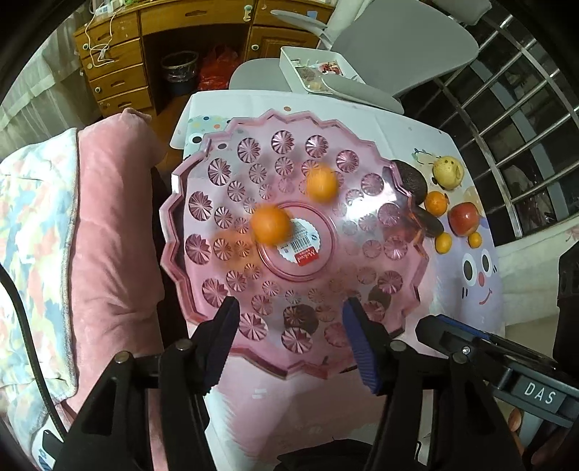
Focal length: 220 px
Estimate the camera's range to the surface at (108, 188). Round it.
33 centimetres
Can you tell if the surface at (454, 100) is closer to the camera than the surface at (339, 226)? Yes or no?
no
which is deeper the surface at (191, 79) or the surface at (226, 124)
the surface at (191, 79)
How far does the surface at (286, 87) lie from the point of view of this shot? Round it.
60 centimetres
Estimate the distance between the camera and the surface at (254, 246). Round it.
25 centimetres
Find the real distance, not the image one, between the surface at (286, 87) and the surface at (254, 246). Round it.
63 centimetres
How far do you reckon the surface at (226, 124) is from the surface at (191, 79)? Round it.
114 centimetres
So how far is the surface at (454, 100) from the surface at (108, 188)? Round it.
101 centimetres
